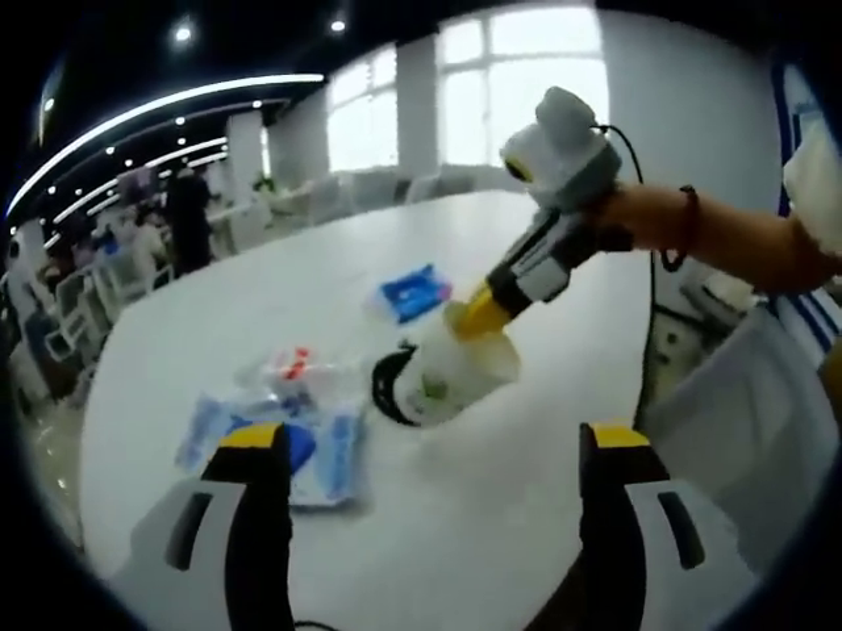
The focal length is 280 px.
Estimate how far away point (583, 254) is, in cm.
15.8
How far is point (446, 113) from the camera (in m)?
2.38
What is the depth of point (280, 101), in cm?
365.0
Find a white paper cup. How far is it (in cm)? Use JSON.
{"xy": [449, 373], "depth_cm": 18.8}
